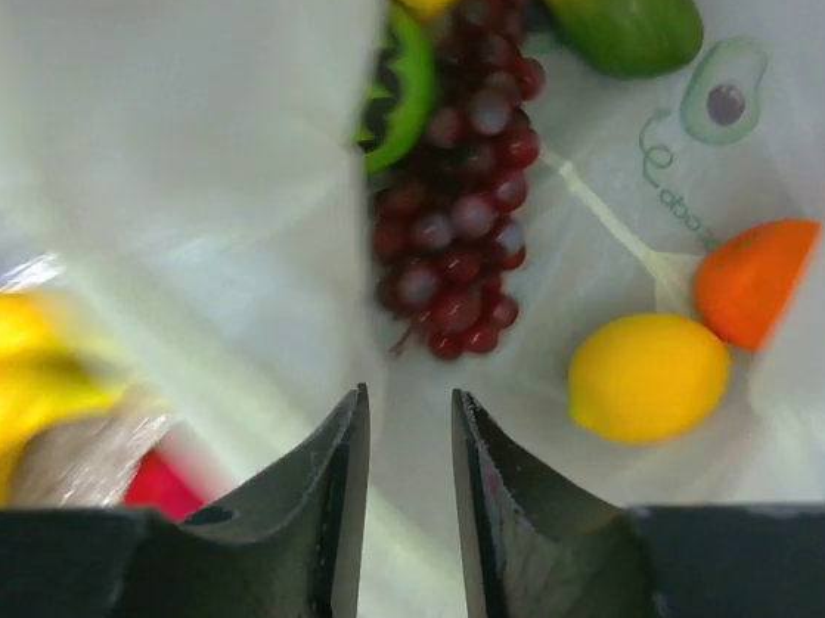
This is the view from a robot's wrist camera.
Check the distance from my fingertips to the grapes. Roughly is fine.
15 cm
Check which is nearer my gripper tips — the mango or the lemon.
the lemon
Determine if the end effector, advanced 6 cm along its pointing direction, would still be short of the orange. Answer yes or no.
yes
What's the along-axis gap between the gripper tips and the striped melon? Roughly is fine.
14 cm
